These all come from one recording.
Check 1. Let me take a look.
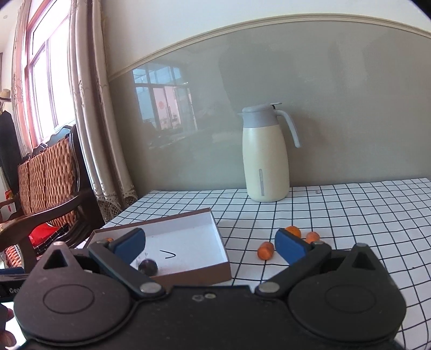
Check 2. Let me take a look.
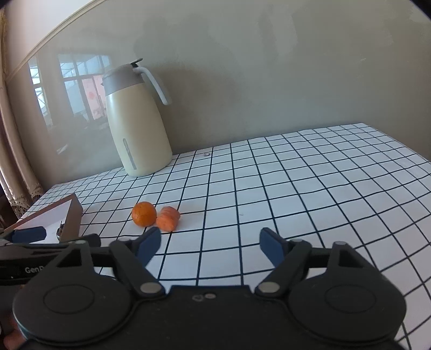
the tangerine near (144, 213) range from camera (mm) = 280
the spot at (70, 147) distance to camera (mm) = 565
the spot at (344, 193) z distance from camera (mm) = 243
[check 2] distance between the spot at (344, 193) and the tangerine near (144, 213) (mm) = 292
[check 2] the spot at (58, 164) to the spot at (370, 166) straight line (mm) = 920
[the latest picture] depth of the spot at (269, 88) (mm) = 459
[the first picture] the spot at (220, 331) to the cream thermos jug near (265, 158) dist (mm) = 502
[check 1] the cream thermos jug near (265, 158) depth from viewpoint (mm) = 511
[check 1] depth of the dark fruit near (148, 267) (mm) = 337
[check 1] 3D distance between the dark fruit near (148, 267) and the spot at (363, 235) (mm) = 437
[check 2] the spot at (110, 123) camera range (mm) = 414
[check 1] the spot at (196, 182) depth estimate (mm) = 757
